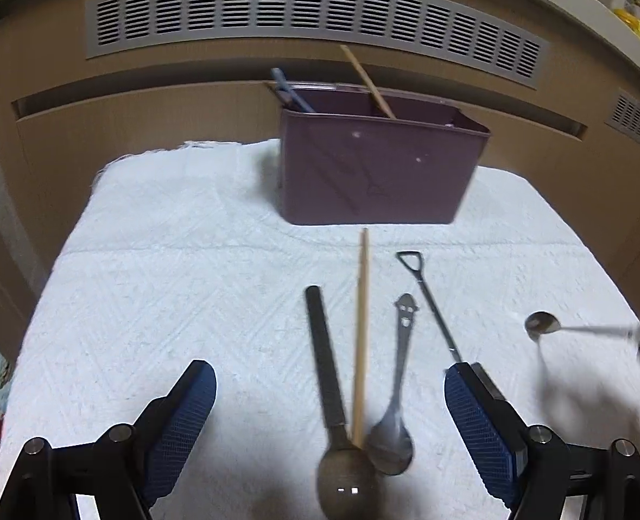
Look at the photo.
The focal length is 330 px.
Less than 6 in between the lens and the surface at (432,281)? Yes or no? no
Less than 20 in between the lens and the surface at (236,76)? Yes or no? yes
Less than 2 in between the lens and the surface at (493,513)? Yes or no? no
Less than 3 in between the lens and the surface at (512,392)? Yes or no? no
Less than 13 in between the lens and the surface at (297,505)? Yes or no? yes
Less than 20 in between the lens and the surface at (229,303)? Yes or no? yes
